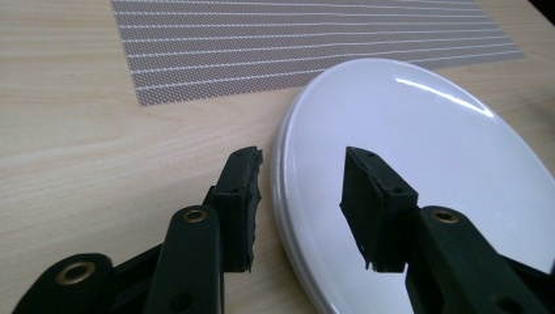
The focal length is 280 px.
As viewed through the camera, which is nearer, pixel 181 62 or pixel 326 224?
pixel 326 224

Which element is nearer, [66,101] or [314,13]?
[66,101]

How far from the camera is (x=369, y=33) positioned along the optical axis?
273 millimetres

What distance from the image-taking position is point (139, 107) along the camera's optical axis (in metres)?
0.159

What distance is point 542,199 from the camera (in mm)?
205

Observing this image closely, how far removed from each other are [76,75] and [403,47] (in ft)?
0.907

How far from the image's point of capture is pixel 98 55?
6.55 inches

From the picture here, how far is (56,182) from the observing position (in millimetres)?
129

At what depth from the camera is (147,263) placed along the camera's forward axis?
0.067 meters

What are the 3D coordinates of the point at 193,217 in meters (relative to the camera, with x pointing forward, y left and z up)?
(0.071, 0.021, -0.015)

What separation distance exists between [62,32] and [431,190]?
255 mm

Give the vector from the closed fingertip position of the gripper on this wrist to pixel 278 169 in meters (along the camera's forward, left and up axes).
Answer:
(0.035, 0.010, 0.000)

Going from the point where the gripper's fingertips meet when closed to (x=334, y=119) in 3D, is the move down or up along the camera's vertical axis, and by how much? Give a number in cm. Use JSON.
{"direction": "up", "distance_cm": 3.0}

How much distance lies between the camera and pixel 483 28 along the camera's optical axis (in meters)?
0.374

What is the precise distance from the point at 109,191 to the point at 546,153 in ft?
1.216

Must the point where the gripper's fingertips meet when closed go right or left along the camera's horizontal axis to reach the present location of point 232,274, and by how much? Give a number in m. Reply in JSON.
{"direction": "left", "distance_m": 0.032}

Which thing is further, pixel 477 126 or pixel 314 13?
pixel 314 13

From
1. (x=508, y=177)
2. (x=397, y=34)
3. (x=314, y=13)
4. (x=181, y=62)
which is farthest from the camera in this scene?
(x=397, y=34)

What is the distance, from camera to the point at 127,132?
15.0 cm

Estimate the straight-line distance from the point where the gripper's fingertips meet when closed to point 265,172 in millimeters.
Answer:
56

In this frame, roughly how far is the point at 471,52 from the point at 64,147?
15.68 inches

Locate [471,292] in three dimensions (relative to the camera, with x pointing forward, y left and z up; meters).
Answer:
(0.047, -0.033, -0.023)

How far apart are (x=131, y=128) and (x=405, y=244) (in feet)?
0.464

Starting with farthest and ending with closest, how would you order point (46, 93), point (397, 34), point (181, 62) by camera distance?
point (397, 34), point (181, 62), point (46, 93)

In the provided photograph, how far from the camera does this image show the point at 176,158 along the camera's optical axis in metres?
0.152

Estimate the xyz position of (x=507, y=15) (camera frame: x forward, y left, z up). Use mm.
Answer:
(428, -351, 215)

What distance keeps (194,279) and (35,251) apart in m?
0.106
